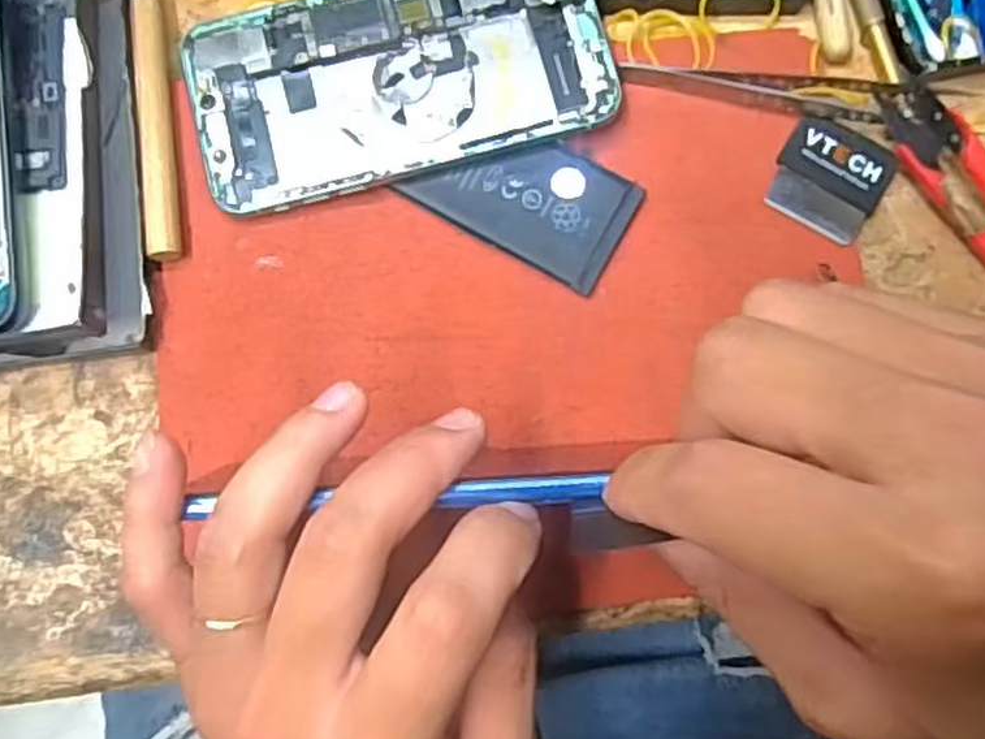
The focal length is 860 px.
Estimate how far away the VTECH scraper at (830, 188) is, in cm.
31.5
